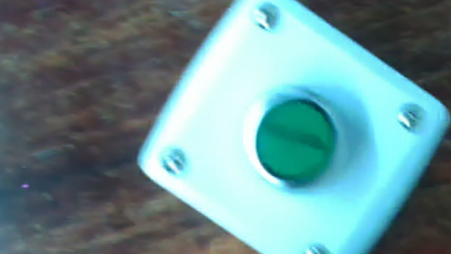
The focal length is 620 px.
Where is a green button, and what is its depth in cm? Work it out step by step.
Location: (297, 130)
Endpoints: (295, 100), (295, 183)
Apparent span = 183 - 100 = 83 px
Real span ≈ 2.4 cm
Depth = focal length * real span / apparent span = 620 * 2.4 / 83 = 17.9 cm
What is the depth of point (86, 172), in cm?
26.0
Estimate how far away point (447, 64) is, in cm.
25.9
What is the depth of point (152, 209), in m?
0.262
